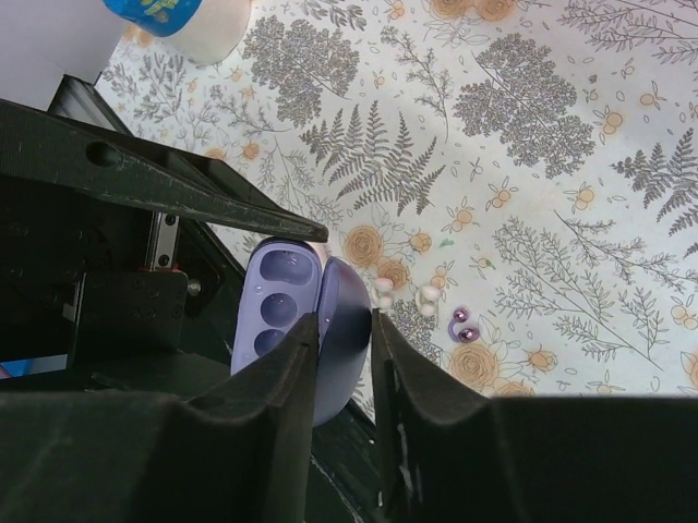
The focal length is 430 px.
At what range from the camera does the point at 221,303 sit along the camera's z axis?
48.9cm

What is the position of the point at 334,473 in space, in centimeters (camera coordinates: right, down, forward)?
(-1.5, 20.5, 42.1)

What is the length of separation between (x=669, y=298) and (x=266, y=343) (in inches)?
11.80

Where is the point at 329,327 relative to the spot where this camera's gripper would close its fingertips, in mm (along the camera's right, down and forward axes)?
(-5, 2, 0)

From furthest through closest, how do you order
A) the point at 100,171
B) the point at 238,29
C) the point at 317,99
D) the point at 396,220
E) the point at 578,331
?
the point at 238,29 → the point at 317,99 → the point at 396,220 → the point at 578,331 → the point at 100,171

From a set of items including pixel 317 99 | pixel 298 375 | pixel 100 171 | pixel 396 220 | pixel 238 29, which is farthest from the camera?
pixel 238 29

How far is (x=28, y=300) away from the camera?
16.9 cm

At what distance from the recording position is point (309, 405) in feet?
0.35

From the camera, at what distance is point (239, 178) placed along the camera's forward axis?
7.53 inches

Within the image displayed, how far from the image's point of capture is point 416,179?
39.2 cm

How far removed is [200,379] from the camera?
0.571ft

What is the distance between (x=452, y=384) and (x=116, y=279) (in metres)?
0.15

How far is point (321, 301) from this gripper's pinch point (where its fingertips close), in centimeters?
1.3

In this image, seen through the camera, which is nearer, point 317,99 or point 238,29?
point 317,99

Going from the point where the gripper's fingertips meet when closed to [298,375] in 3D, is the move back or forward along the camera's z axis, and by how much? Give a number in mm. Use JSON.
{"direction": "back", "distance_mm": 58}

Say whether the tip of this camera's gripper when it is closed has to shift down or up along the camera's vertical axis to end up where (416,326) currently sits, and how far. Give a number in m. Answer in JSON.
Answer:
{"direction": "down", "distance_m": 0.035}

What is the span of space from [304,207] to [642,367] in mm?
322

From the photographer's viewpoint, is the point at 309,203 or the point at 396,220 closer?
the point at 396,220

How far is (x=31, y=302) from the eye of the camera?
169mm

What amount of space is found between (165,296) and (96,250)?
37 millimetres

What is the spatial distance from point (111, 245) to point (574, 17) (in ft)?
1.22

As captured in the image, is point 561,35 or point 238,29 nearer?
point 561,35

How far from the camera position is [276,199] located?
1.502ft

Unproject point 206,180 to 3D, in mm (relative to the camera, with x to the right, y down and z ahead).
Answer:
(-57, -34, 170)

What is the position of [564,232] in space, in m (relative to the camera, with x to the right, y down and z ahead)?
(0.170, -0.027, 0.337)

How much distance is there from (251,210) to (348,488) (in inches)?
13.97

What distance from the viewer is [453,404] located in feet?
0.24
